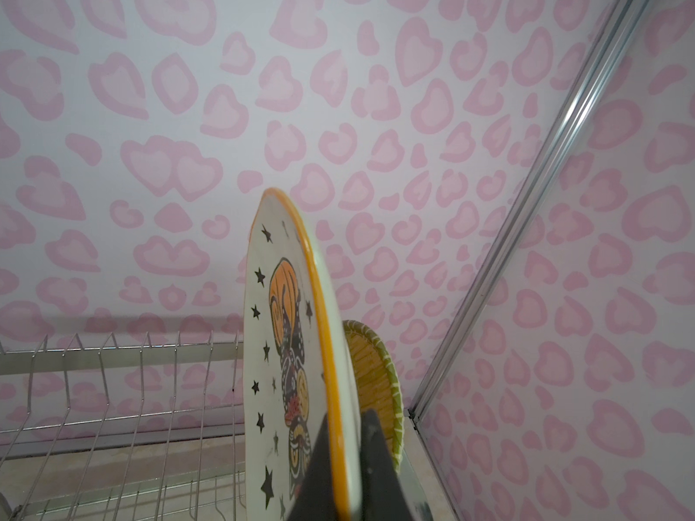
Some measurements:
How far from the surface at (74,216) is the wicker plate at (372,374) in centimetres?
43.9
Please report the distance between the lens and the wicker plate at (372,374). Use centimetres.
26.1
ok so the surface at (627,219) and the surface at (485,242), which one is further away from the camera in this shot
surface at (485,242)
